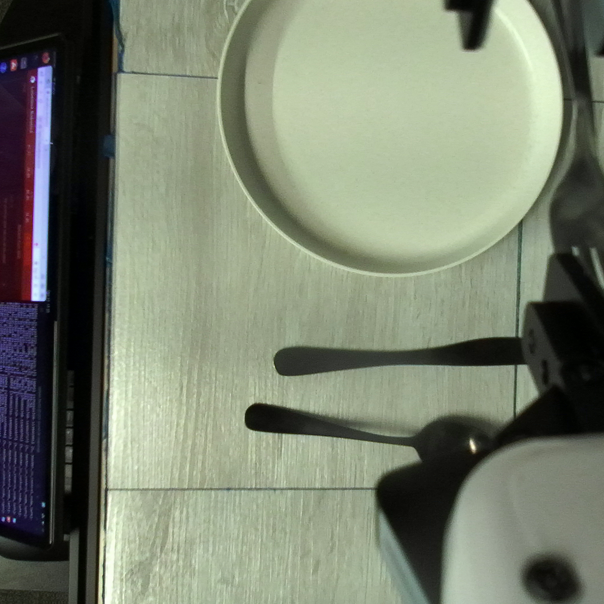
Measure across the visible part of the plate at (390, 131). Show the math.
Physical span ≈ 24.7 cm
Edge pixels: (223, 137), (560, 137)
Span in pixels = 560 − 223 = 337 px
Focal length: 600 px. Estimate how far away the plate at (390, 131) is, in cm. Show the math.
Distance from the camera = focal length × physical span / span in pixels = 600 × 24.7 / 337 = 44.0 cm
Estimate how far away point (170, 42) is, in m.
0.445
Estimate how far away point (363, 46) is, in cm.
45.5
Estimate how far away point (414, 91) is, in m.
0.459
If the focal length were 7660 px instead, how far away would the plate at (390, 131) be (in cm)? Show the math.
Distance from the camera = focal length × physical span / span in pixels = 7660 × 24.7 / 337 = 561.4 cm
